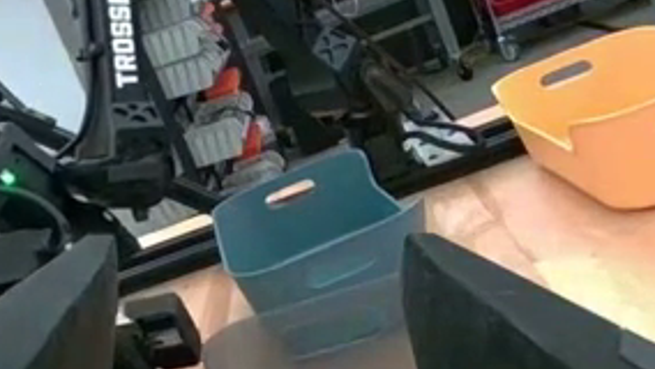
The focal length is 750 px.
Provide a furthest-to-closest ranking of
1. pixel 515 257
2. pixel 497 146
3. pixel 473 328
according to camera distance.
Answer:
pixel 497 146, pixel 515 257, pixel 473 328

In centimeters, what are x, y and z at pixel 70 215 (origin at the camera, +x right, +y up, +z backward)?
(-18.8, -2.3, -52.4)

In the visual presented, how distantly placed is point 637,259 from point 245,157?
2787mm

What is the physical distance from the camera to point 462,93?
378.4 cm

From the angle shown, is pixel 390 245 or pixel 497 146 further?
pixel 497 146

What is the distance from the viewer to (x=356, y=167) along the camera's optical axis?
659 mm

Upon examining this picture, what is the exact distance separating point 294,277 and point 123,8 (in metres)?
0.252

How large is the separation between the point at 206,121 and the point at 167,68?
0.977 feet

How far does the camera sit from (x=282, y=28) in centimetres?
68.9

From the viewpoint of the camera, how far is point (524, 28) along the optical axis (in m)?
3.978

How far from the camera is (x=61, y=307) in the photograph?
7.6 cm

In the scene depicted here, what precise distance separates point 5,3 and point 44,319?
5.060 metres

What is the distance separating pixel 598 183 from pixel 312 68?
273mm

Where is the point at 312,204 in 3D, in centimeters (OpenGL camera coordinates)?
(-1.6, -1.7, -66.7)

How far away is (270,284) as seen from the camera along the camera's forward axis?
488 millimetres

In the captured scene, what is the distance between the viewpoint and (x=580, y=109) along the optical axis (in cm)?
69.9

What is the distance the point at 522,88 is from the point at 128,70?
34.7cm

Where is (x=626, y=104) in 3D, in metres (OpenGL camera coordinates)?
(0.253, 0.071, -0.700)

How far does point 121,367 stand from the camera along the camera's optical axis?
17.33 inches

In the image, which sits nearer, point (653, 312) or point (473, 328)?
point (473, 328)

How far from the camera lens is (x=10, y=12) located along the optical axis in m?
4.552

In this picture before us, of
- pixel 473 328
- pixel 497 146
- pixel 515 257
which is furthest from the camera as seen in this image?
pixel 497 146

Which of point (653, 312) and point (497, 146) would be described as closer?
point (653, 312)
